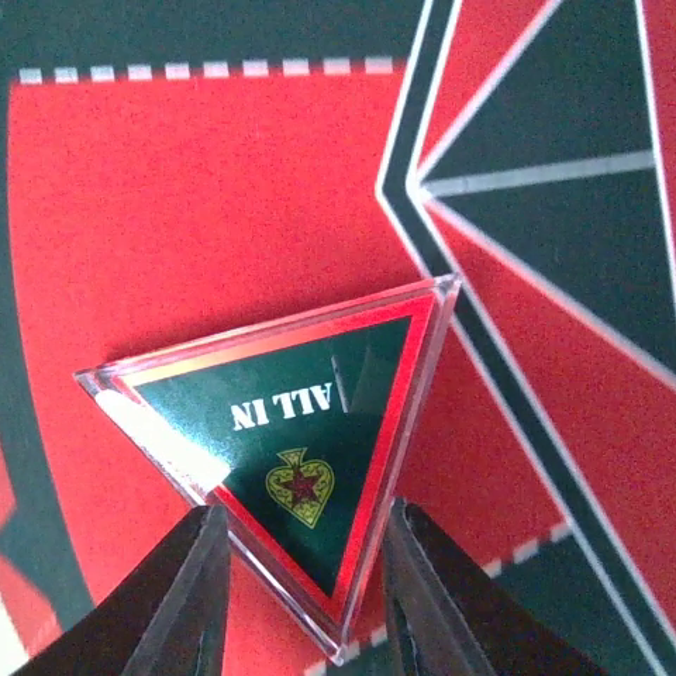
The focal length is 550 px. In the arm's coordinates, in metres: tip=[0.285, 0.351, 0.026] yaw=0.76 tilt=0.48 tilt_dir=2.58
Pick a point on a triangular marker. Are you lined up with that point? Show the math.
Triangular marker: at (278, 421)
Going straight down, the gripper lands at: (308, 526)
Error right in the picture ~ -0.005 m
Error up in the picture ~ 0.019 m
Picture right, in the arm's axes = (cos(yaw), sin(yaw)) = (cos(0.76), sin(0.76)) = (0.725, 0.689)
Picture up, in the arm's axes = (-sin(yaw), cos(yaw)) = (-0.689, 0.725)
Move = error right * picture right + error up * picture up = -0.005 * (0.725, 0.689) + 0.019 * (-0.689, 0.725) = (-0.017, 0.010) m
Goal = tip + move = (0.285, 0.351) + (-0.017, 0.010) = (0.268, 0.361) m
Length of the move = sqrt((-0.017)**2 + 0.010**2) = 0.01972 m
Lined up (within 0.02 m)? 0.01972 < 0.02, so yes
